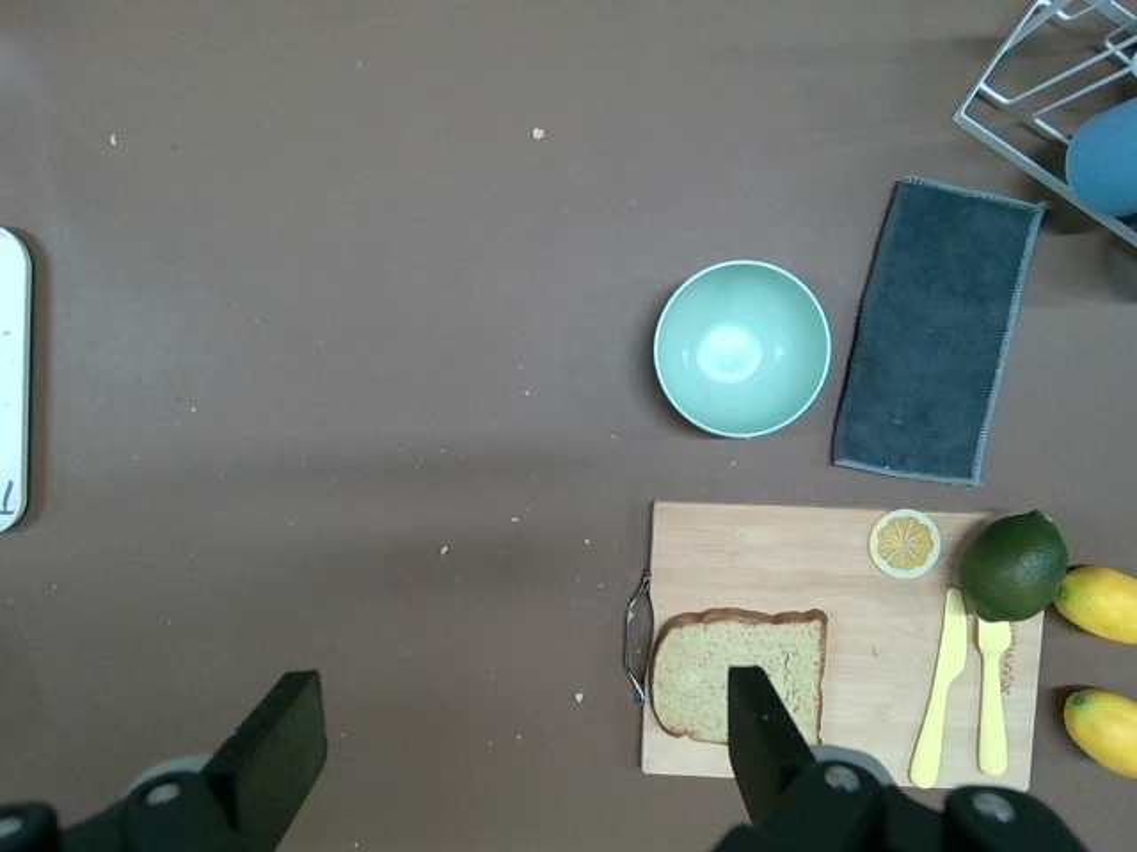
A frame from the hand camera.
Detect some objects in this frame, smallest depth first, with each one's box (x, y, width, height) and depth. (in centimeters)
1. yellow lemon: [1054, 564, 83, 80]; 53.0 cm
2. white dish rack: [954, 0, 183, 247]; 53.6 cm
3. dark blue cloth: [833, 178, 212, 307]; 54.9 cm
4. teal bowl: [654, 261, 177, 177]; 55.1 cm
5. bread slice: [648, 609, 180, 135]; 55.3 cm
6. yellow fork: [977, 618, 34, 158]; 55.7 cm
7. lemon slice: [869, 508, 73, 71]; 56.0 cm
8. white plastic object: [0, 229, 32, 303]; 56.6 cm
9. wooden cutting board: [641, 502, 402, 288]; 56.7 cm
10. yellow knife: [910, 588, 56, 200]; 57.0 cm

